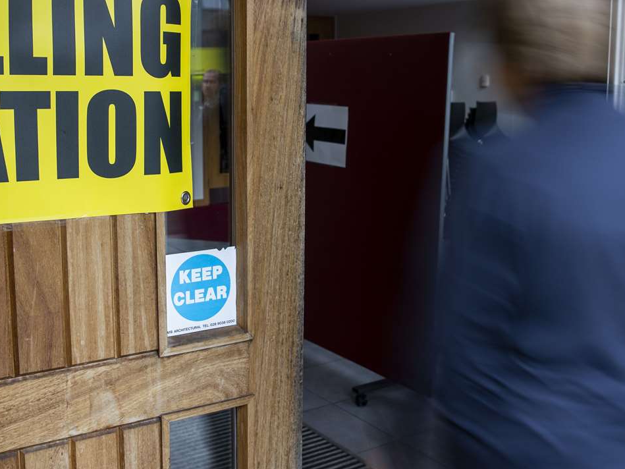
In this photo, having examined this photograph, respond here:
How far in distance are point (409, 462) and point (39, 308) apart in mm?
2423

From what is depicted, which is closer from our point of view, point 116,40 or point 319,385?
point 116,40

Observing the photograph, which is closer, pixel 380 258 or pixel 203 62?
pixel 203 62

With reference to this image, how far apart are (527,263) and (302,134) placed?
1.62 ft

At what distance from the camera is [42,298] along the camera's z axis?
1.20 meters

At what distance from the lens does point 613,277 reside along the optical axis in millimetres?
1143

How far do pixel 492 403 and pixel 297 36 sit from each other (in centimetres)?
74

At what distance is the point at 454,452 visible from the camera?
1282 millimetres

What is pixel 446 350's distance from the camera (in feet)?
4.22

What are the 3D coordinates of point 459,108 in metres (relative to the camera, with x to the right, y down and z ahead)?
(1.54, -1.33, 7.74)

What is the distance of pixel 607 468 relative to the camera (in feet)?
3.90

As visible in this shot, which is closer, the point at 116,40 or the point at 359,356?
the point at 116,40

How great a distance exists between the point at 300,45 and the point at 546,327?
0.67m

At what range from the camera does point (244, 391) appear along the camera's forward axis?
1.41m

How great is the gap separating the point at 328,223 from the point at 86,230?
9.62 ft

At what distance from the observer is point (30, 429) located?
1.22m

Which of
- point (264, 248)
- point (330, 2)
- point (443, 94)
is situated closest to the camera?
point (264, 248)

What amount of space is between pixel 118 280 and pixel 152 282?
63 mm

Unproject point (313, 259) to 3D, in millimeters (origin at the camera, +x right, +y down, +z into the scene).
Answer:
(1, 144, 4254)

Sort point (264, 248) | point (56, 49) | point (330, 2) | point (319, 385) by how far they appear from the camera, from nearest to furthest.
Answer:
point (56, 49), point (264, 248), point (319, 385), point (330, 2)

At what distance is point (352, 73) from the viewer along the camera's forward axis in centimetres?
387

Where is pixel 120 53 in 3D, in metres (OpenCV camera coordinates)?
(-0.32, -0.30, 1.20)

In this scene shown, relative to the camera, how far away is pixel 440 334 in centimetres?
141
